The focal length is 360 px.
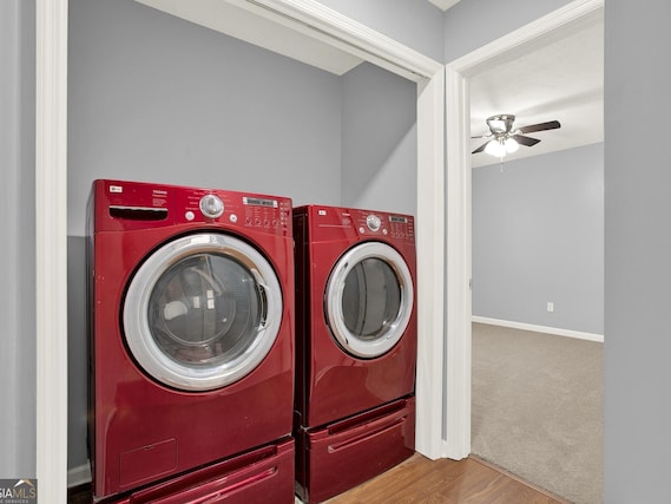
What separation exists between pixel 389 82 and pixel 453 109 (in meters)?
0.56

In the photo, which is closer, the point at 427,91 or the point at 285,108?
the point at 427,91

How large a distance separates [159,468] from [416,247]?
1.39 meters

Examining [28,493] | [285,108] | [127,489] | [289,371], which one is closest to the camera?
[28,493]

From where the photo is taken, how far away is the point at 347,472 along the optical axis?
5.02ft

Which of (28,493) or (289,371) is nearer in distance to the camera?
(28,493)

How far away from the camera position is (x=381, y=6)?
1.62m

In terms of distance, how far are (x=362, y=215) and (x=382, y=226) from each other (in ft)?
0.40

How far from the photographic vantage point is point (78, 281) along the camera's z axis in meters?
1.61

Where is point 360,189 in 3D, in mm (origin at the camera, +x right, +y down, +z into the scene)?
(163, -412, 2373)

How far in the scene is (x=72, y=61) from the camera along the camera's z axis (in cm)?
160

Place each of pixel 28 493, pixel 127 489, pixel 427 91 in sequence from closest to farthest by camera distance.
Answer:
pixel 28 493 < pixel 127 489 < pixel 427 91

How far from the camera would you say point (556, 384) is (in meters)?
2.75

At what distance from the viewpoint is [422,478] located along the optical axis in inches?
63.0

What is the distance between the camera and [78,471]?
1572 millimetres

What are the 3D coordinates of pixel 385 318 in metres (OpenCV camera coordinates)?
(0.24, 0.32, 1.74)

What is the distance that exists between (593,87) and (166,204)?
126 inches

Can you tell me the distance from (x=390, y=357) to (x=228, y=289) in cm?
84

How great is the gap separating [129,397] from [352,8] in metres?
1.67

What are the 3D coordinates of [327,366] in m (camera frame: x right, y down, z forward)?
(-0.03, 0.48, 1.50)

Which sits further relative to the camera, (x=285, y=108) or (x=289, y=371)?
(x=285, y=108)

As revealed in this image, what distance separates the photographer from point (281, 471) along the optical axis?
4.50 feet

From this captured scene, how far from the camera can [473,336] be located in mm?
4286
